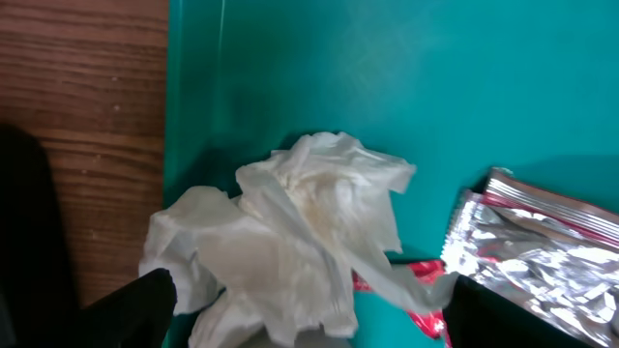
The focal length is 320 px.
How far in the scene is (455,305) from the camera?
0.292ft

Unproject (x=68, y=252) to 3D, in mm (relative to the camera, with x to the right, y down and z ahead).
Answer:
(-129, 41, 165)

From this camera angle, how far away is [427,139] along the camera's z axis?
5.86 inches

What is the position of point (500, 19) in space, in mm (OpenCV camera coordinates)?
(81, -67, 133)

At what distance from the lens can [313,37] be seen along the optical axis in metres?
0.13

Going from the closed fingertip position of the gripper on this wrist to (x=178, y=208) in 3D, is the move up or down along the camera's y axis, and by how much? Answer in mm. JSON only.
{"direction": "up", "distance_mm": 20}

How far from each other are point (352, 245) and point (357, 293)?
67 mm

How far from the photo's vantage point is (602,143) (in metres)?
0.15

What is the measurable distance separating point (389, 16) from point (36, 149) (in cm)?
17.0

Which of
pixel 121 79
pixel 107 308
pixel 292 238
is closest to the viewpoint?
pixel 107 308

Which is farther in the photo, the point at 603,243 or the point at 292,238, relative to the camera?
the point at 603,243

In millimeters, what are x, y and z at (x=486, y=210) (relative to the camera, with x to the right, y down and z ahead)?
(84, 17, 150)

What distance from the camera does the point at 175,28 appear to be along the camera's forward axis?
12.0cm

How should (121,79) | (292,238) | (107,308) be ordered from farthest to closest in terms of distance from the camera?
(121,79), (292,238), (107,308)

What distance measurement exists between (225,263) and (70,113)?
10.2 cm

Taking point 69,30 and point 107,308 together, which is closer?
point 107,308

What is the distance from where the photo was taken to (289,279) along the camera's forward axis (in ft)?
0.39

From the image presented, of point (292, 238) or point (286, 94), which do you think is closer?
point (292, 238)

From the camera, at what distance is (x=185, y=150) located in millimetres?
137

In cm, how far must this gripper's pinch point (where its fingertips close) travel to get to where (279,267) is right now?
2.8

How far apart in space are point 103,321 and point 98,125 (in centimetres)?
11.3

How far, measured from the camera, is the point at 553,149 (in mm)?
152

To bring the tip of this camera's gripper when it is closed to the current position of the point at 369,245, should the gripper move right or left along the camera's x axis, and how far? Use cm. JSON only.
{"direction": "right", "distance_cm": 2.5}

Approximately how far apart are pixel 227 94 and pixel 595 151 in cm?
18.0

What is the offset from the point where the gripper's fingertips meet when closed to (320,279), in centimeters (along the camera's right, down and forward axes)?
(0.5, 0.6, 2.3)

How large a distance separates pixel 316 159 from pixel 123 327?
8.3 cm

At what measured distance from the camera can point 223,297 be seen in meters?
0.13
